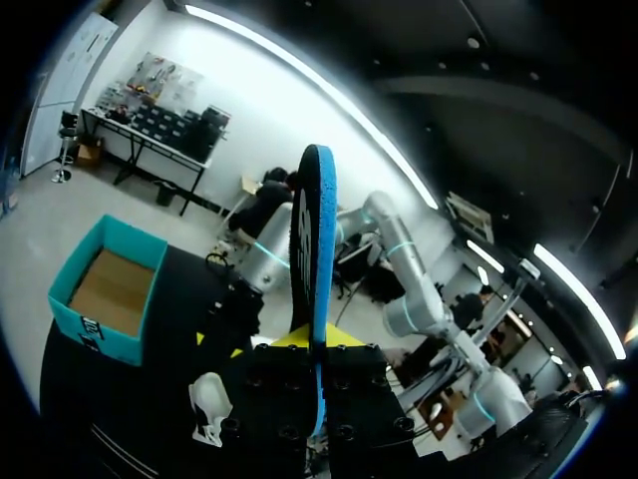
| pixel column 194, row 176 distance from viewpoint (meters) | 2.59 |
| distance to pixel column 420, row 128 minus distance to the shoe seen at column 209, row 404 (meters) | 2.64 |
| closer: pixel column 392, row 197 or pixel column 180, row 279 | pixel column 180, row 279 |
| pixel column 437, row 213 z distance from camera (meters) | 4.72 |
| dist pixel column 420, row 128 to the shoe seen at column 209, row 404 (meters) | 4.11 |
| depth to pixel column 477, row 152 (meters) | 2.45 |
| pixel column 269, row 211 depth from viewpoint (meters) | 2.15 |
